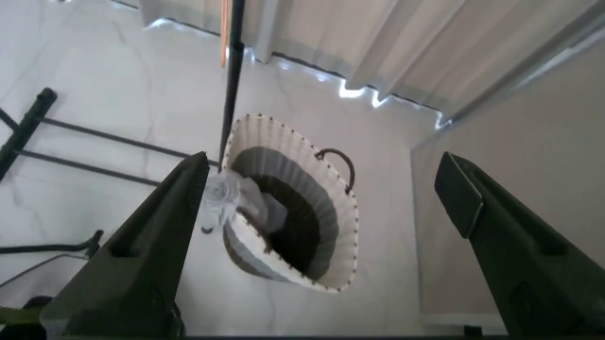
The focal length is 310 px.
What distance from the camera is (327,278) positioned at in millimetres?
870

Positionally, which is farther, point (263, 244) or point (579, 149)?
point (579, 149)

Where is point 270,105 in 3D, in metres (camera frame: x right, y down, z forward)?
(-0.134, -0.312, 1.453)

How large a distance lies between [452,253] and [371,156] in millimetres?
552

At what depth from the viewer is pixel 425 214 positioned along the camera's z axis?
1.361m

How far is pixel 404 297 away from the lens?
4.114ft

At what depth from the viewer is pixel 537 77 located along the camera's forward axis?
1064mm

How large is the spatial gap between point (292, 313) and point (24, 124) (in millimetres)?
1180

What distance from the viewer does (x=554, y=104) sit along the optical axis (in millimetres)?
971

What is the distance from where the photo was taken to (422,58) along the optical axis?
1.410 meters

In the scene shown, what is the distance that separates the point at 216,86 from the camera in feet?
4.641

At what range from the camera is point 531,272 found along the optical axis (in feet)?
0.397

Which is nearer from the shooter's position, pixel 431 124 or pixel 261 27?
pixel 261 27

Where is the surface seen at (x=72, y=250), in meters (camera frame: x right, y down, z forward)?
(-0.754, 0.263, 1.019)

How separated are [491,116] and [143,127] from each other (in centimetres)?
138.3

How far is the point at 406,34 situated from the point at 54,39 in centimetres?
149.9

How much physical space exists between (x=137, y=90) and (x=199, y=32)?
0.437 metres

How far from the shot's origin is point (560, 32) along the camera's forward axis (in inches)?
44.33

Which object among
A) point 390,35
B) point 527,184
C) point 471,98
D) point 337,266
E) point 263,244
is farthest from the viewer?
point 471,98

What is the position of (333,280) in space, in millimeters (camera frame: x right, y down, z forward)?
(91, 293, 828)

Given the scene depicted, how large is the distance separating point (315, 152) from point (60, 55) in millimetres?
1196

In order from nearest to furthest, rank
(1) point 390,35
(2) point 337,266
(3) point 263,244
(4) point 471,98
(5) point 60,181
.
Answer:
(3) point 263,244 < (2) point 337,266 < (5) point 60,181 < (1) point 390,35 < (4) point 471,98
